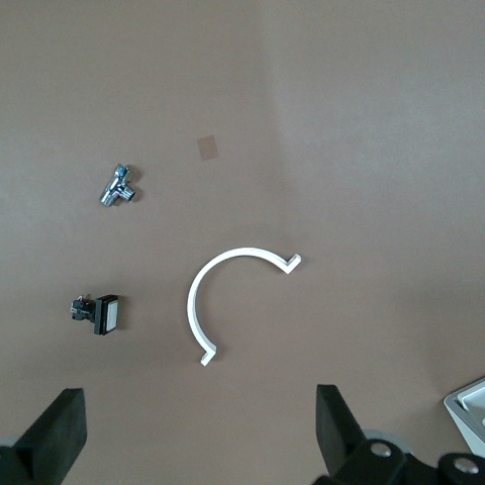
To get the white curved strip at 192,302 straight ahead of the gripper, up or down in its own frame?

Move down.

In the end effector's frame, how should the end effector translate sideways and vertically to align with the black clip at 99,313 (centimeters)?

You'd move 16.4 centimeters left and 6.1 centimeters down.

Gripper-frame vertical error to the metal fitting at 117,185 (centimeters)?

Shift 11.3 centimeters up.

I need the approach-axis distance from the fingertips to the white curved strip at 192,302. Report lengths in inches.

Approximately 14.6 inches.

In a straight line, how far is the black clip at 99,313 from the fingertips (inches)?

Looks like 15.8 inches.

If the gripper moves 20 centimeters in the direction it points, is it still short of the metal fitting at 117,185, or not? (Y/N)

Y

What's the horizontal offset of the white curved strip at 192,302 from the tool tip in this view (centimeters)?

I'd say 3.8 centimeters left.

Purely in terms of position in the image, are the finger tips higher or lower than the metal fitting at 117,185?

The finger tips are lower in the image.

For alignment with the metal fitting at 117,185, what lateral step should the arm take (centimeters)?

Looks like 13.9 centimeters left.

